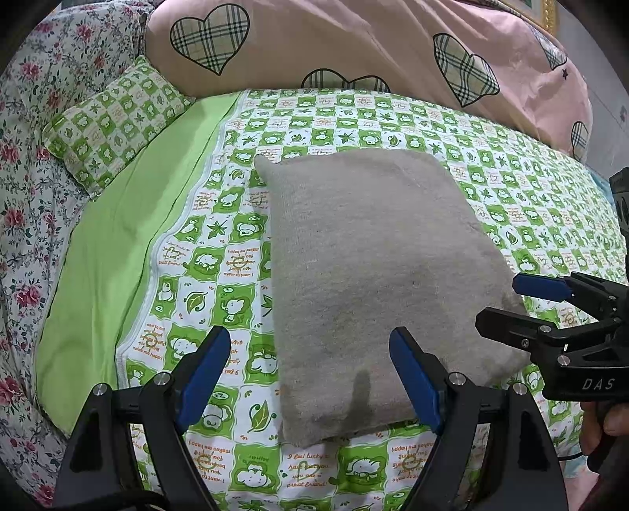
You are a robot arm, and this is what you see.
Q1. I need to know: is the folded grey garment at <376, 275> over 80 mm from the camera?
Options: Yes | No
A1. Yes

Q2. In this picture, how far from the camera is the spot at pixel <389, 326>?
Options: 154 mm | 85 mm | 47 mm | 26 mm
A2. 154 mm

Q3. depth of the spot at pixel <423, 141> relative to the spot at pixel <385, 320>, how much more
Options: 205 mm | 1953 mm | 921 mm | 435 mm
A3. 205 mm

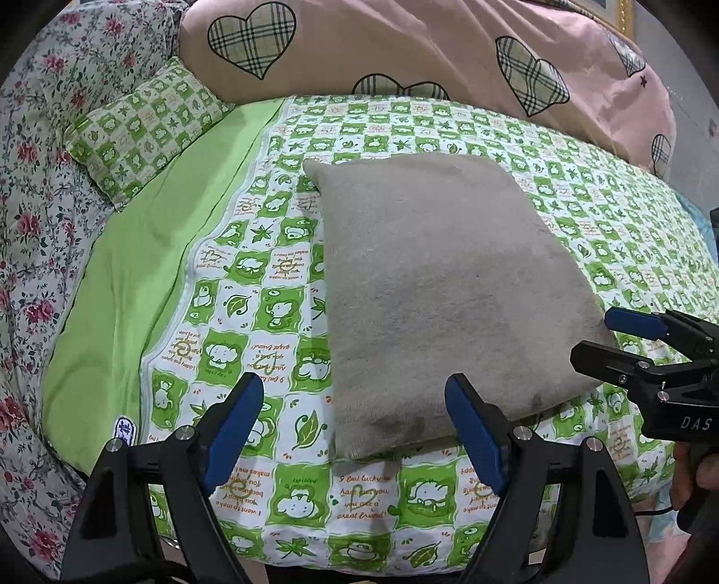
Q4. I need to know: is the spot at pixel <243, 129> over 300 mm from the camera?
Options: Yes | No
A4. Yes

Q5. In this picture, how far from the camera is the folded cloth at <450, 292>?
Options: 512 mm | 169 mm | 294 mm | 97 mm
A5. 169 mm

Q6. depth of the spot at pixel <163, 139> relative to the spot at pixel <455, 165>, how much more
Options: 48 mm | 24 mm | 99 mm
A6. 99 mm

